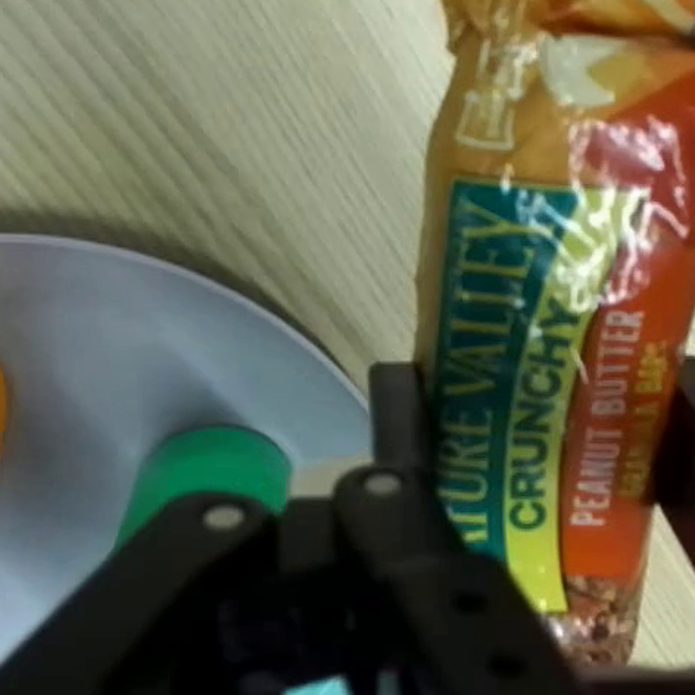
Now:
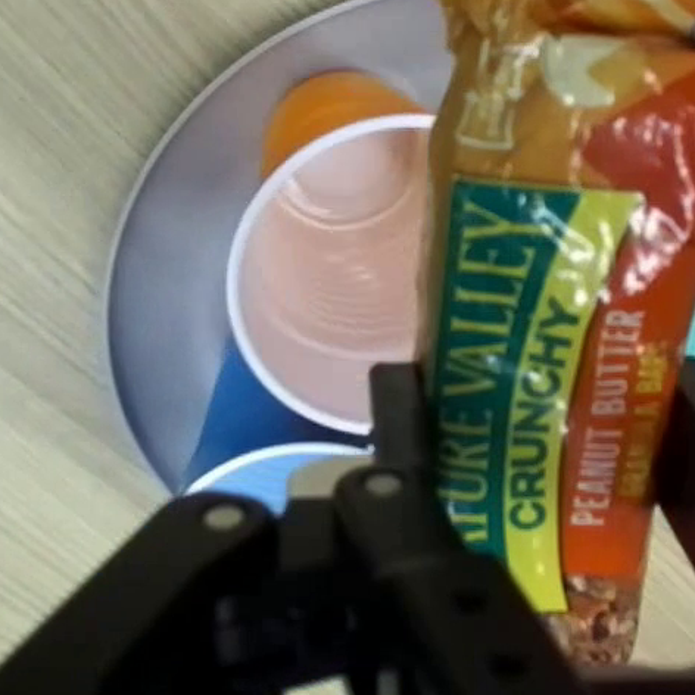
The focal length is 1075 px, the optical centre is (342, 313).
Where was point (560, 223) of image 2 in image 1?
moved
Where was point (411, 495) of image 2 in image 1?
on the gripper
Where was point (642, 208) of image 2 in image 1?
moved
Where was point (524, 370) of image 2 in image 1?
moved
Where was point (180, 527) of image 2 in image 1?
on the gripper
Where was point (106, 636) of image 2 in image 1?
on the gripper
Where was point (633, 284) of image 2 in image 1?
moved
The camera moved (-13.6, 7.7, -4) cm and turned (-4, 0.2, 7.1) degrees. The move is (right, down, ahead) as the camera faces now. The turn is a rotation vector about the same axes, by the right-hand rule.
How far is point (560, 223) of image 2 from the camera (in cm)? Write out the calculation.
Same point in image 1: it moved, so can't triangulate
Depth by eye ~ 13.7 cm
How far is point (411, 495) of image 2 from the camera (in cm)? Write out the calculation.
Same point in image 1: it moves with the camera, so can't triangulate
Depth by eye ~ 12.2 cm
